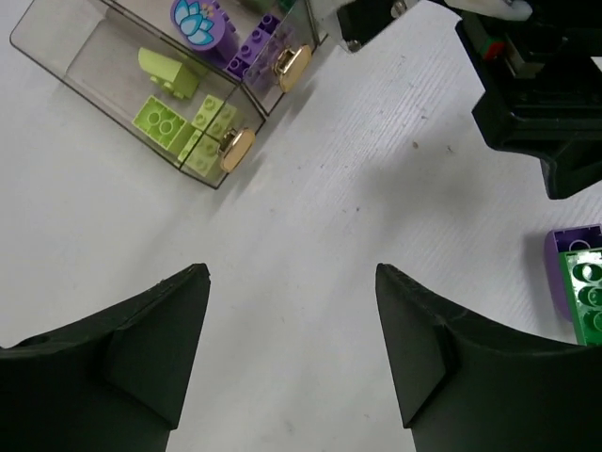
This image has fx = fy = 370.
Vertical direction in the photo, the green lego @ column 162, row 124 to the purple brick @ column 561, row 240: down.
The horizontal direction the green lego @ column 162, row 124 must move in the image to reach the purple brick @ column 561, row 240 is right.
